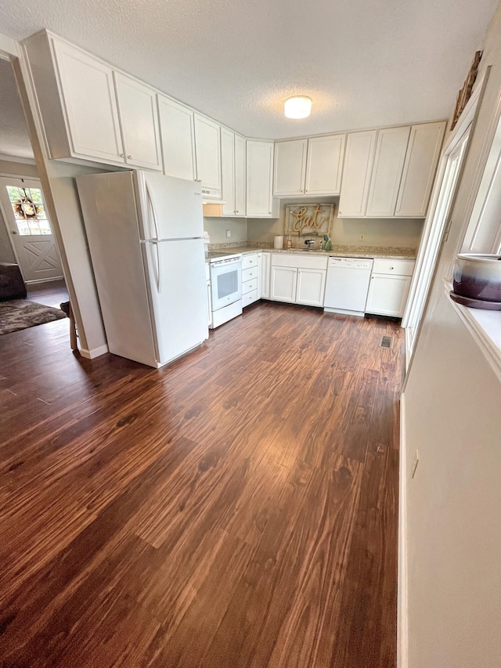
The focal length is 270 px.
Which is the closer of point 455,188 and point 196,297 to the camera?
point 455,188

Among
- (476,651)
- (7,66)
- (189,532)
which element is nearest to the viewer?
(476,651)

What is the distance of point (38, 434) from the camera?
71.4 inches

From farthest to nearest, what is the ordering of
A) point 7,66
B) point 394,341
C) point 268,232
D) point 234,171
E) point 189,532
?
1. point 268,232
2. point 234,171
3. point 394,341
4. point 7,66
5. point 189,532

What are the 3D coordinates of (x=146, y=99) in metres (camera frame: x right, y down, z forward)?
(-0.94, -2.13, 2.47)

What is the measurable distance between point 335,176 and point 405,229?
126 cm

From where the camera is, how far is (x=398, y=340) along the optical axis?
3.29 m

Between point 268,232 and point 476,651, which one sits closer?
point 476,651

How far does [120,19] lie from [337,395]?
2.94 m

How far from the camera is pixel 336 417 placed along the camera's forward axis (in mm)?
1994

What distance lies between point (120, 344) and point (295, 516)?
2274 mm

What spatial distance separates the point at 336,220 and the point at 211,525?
4.36m

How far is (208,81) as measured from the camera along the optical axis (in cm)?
241

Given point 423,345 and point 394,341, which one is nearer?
point 423,345

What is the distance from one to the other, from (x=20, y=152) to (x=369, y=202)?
19.8 ft

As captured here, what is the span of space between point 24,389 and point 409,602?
281cm

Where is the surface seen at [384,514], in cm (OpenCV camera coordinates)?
(65, 88, 132)

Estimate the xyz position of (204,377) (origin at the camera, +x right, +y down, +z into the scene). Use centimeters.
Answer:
(-42, 39, 248)

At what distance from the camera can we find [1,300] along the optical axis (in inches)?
176

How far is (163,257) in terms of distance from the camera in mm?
2352

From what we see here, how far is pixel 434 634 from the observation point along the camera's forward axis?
67 cm

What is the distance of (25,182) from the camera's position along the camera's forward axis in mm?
5398

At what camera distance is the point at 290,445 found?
1735mm
